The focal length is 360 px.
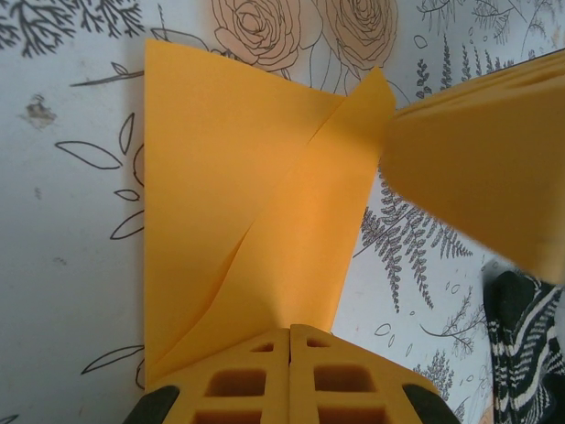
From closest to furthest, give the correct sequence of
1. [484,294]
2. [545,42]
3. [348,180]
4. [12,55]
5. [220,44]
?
[12,55] → [220,44] → [348,180] → [484,294] → [545,42]

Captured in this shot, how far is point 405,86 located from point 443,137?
67 millimetres

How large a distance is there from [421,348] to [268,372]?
0.347 feet

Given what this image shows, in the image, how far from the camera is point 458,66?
154 mm

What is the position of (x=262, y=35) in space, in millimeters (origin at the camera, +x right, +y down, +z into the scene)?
(-5, -42, 85)

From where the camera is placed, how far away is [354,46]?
108 millimetres

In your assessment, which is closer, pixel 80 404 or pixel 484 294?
pixel 80 404

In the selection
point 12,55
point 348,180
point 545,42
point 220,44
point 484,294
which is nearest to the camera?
point 12,55

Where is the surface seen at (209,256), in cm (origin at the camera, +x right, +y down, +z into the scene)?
(-1.6, 1.0, 7.7)

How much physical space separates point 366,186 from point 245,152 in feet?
0.15

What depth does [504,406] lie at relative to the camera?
0.22 metres

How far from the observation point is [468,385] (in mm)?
189

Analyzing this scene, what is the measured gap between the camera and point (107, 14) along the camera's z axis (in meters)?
0.06

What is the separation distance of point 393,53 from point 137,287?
10.8 centimetres

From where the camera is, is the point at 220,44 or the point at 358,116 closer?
the point at 220,44

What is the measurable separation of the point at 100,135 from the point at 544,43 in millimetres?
282

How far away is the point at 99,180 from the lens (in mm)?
64

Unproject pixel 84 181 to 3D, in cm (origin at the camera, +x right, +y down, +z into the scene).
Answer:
(-3.5, -0.5, 6.3)

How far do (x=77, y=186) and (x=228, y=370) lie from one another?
0.04 m

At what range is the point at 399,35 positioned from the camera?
12.3cm

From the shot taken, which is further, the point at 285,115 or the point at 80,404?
the point at 285,115

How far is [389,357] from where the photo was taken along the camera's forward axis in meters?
0.13

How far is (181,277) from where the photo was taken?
0.07 metres
